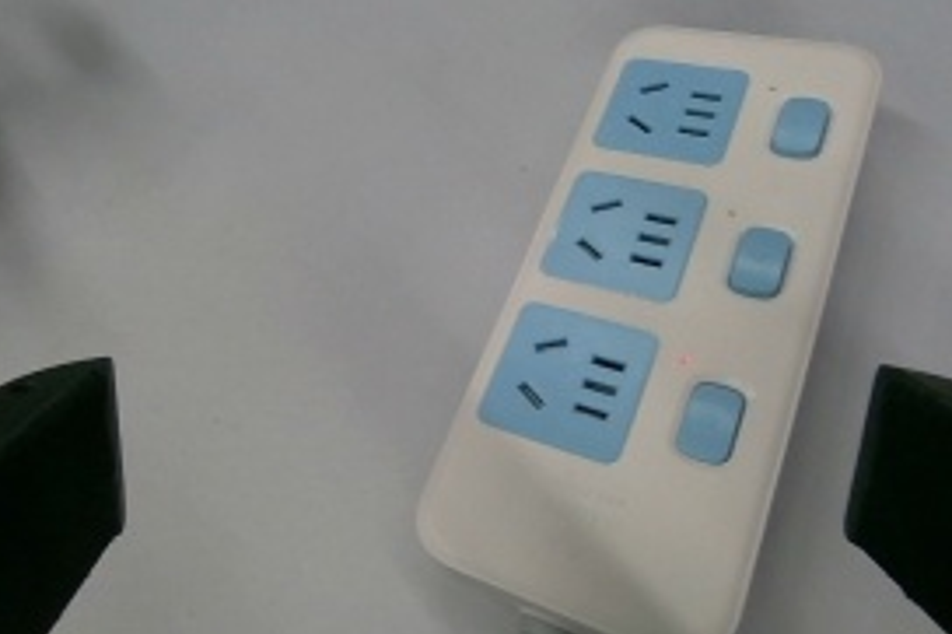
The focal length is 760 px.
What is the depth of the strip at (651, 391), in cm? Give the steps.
Actual size ≈ 6.8 cm
Opposite edges: (489, 348), (790, 428)
Apparent size = √((790 - 489)² + (428 - 348)²) = 311 px
Depth = focal length × actual size / apparent size = 760 × 6.8 / 311 = 16.6 cm
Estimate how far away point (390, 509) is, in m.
0.205
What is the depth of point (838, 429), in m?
0.184
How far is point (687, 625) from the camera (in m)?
0.148
